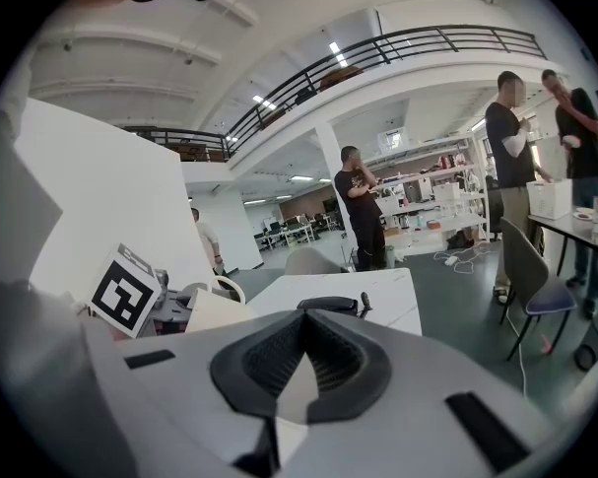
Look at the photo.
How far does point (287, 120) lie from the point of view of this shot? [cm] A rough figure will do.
213 centimeters
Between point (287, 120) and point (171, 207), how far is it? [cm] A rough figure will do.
222 centimeters
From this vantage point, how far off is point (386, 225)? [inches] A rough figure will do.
93 inches
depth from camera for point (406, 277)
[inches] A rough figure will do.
19 inches
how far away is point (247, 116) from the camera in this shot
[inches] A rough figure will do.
109 inches
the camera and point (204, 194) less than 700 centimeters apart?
yes
